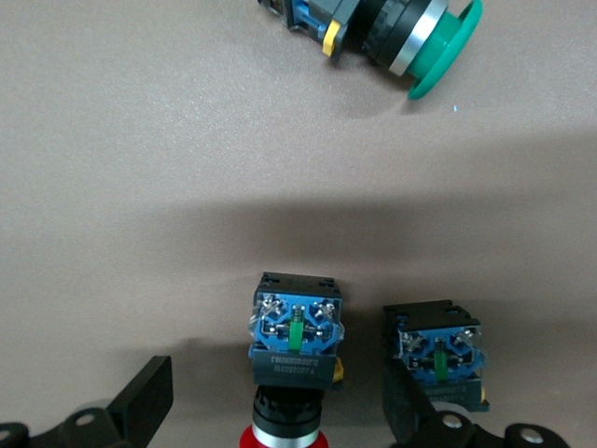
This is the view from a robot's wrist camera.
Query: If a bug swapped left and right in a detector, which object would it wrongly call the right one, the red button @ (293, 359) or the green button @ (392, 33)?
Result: The red button.
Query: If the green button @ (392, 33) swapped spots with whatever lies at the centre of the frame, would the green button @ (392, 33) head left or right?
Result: Left.
